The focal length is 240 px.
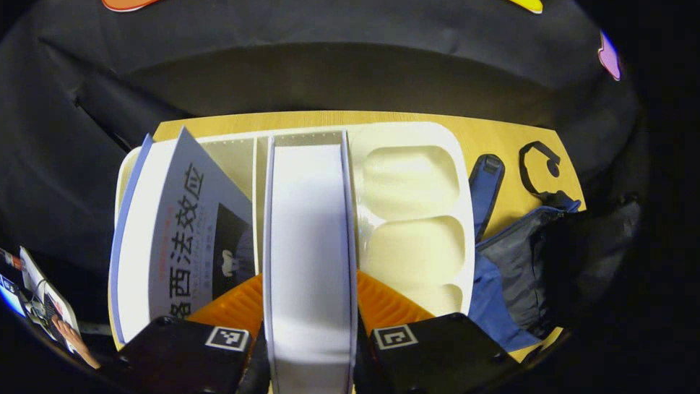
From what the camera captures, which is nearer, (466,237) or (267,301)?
(267,301)

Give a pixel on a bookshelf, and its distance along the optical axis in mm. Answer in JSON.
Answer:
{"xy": [424, 150], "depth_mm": 193}

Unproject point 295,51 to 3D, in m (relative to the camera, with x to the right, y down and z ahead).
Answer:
(-0.073, -0.244, 0.268)

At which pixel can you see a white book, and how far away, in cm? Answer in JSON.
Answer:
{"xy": [309, 259], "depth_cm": 10.9}

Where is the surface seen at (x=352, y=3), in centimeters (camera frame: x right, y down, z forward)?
(1.9, -27.6, 19.2)

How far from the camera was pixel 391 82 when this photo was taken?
329 millimetres

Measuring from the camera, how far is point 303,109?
39.2 cm

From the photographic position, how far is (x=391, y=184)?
0.20 meters

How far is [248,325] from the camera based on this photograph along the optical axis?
7.9cm

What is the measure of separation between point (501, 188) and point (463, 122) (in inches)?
7.01

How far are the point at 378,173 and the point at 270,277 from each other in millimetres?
135

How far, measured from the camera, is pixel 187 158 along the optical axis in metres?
0.11

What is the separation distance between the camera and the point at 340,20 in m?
0.22

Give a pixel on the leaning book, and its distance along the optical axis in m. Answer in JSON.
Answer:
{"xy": [192, 230], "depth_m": 0.113}

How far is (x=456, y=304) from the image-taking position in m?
0.17

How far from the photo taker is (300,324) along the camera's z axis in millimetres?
91

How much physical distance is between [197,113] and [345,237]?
47.6 cm

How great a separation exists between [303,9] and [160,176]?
30.1 cm

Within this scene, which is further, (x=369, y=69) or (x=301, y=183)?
(x=369, y=69)

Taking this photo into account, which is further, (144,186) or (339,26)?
(339,26)
